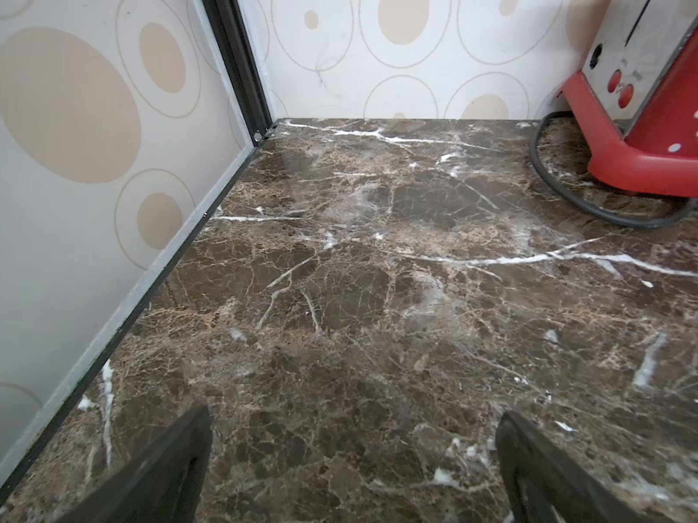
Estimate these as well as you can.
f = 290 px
point 533,210 z-depth	9.9 inches
estimated depth of point 320,347	7.6 inches
point 248,438 distance from lens	6.5 inches
point-to-point distance point 518,236–point 533,210	1.4 inches
